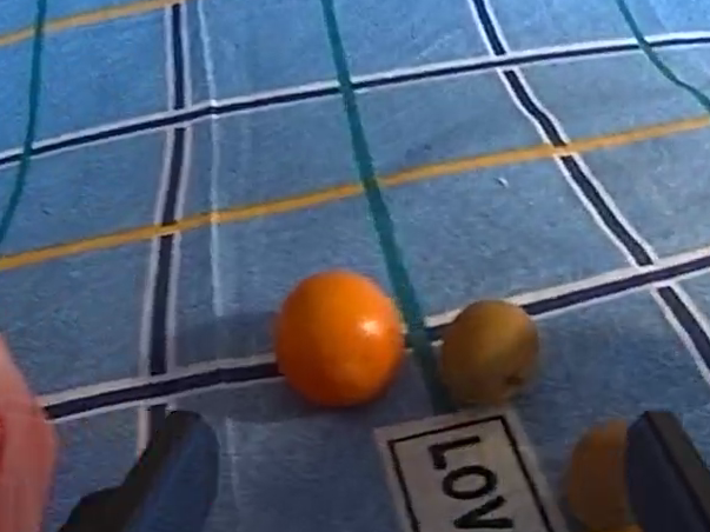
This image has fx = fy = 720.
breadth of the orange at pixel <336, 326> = 33 millimetres.
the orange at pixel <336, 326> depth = 178 millimetres.
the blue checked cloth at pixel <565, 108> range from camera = 307 millimetres.
